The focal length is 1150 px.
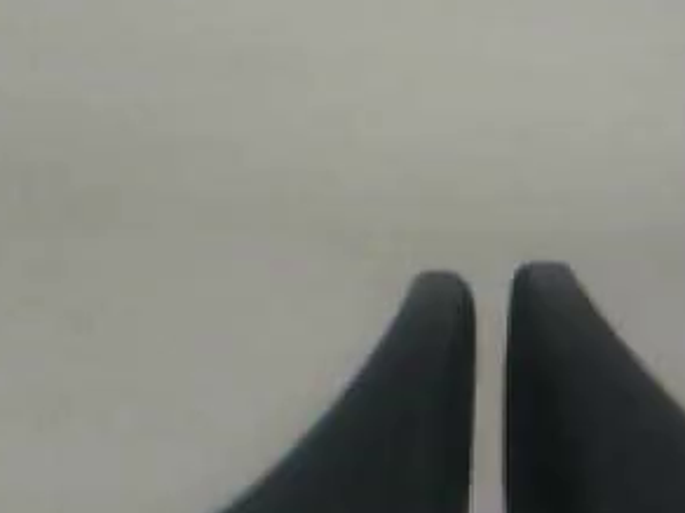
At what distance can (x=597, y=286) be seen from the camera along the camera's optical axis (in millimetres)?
392

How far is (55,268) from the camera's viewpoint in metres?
0.40

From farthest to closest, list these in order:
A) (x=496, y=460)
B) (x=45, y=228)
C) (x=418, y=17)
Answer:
(x=418, y=17) → (x=45, y=228) → (x=496, y=460)

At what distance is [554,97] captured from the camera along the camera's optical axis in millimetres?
484

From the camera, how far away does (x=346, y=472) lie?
7.9cm

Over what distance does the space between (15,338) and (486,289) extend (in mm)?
149

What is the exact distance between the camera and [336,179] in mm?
440

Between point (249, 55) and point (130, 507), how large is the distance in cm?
23.6

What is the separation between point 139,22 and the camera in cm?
53.1

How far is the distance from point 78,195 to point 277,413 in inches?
5.10

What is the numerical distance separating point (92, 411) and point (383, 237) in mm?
114

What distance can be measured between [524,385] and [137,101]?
400 mm

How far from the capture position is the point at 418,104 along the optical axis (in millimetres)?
479

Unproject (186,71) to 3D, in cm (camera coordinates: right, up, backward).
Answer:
(-6.7, 7.9, -50.0)

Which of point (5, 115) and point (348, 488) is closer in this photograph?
point (348, 488)

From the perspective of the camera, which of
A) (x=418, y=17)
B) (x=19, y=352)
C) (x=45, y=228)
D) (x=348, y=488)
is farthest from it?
(x=418, y=17)

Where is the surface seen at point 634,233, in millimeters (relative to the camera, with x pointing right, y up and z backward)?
(106, 8, -415)

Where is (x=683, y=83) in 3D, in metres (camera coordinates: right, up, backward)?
(0.150, 0.075, -0.493)

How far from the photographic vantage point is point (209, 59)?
0.51 metres

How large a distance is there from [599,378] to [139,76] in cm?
42.7

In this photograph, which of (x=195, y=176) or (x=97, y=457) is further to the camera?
(x=195, y=176)

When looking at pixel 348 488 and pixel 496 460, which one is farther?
pixel 496 460

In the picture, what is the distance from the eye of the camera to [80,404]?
0.36 metres
